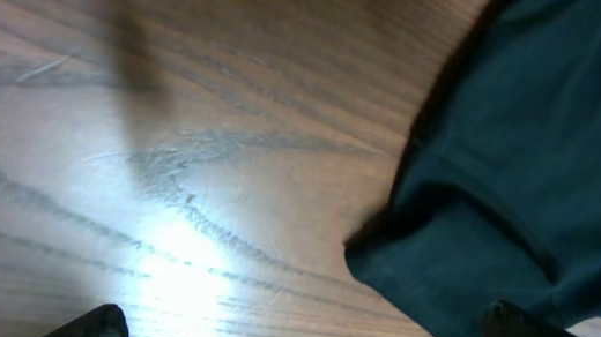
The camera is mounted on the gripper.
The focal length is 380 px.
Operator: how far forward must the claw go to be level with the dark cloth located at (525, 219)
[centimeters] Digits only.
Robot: 12.9
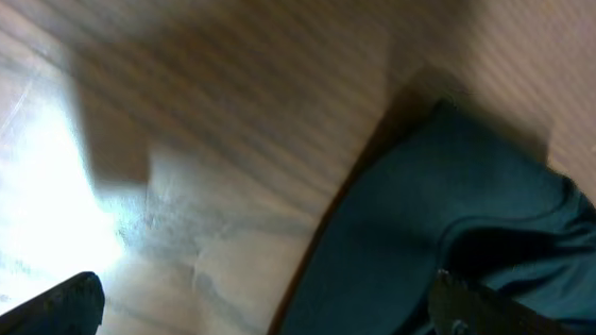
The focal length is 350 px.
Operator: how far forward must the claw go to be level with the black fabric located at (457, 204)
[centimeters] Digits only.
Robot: 7.3
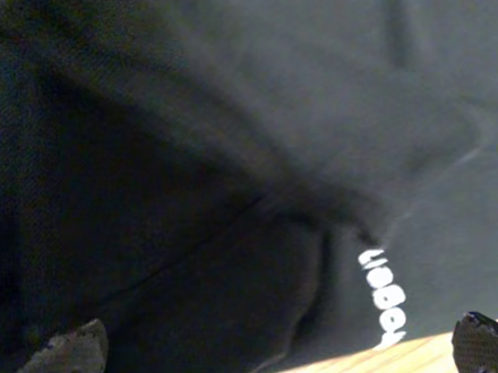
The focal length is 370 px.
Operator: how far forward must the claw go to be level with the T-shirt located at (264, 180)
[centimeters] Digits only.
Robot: 6.0
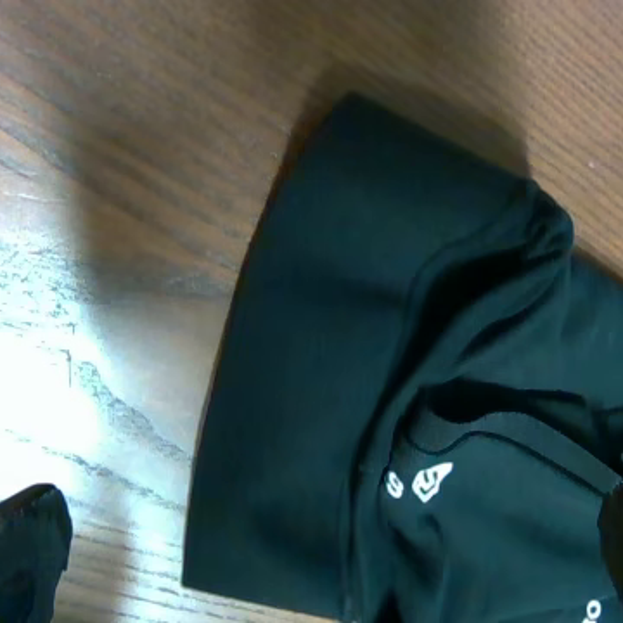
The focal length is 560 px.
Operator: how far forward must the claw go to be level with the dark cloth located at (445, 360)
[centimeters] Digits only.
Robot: 11.5
